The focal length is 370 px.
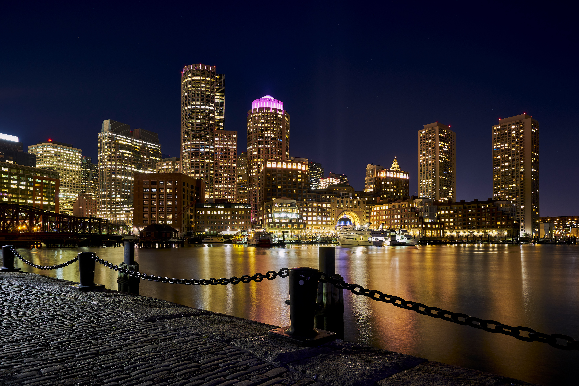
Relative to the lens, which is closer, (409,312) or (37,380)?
(37,380)

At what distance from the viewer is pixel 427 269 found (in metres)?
39.5

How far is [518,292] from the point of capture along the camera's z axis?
23422mm

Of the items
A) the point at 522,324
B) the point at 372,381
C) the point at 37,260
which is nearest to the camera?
the point at 372,381

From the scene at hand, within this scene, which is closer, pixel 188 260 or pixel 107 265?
pixel 107 265

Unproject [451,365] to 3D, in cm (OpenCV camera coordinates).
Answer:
(221, 237, 504)

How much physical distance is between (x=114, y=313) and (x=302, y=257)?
54.7 m

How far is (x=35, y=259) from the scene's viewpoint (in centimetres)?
4288

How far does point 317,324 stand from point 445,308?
9.38 meters

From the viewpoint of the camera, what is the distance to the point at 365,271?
37031 mm

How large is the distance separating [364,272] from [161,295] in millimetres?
21490

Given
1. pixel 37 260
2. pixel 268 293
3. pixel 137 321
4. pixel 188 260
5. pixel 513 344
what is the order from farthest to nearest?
pixel 188 260
pixel 37 260
pixel 268 293
pixel 513 344
pixel 137 321

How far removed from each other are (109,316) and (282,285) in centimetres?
1604

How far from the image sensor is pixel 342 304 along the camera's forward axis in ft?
35.8

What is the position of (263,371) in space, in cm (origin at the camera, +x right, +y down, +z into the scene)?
(-34, 232, 479)

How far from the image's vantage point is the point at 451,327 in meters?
13.5

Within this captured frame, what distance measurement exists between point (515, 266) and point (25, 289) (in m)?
50.3

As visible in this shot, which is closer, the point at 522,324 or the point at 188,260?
the point at 522,324

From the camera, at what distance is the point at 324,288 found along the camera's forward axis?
10.9 meters

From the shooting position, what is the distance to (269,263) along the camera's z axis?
48.1m

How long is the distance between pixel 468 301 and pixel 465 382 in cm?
1727

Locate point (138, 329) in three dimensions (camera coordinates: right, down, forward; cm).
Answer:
(-288, 260, 701)

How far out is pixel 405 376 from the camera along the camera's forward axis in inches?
179
